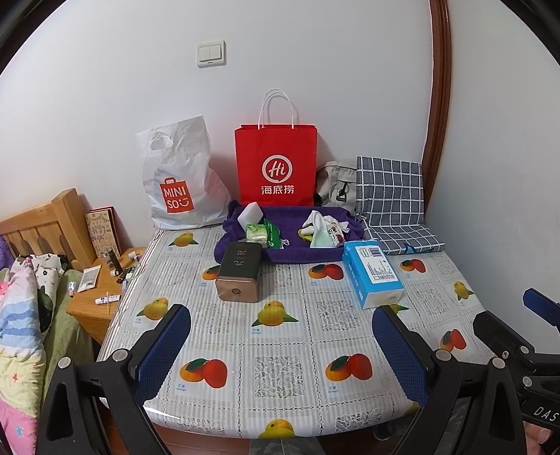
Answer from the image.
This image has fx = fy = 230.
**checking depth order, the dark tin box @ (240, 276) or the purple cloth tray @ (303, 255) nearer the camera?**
the dark tin box

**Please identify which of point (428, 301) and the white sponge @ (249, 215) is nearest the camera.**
point (428, 301)

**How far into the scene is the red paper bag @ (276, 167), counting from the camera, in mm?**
635 mm

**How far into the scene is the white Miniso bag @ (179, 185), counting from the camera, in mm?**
545 mm

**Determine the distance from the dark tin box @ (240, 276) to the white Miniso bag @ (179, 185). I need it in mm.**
301 mm

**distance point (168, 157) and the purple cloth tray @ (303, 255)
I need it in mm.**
412 mm

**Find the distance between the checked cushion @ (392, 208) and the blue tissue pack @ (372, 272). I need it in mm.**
319 mm

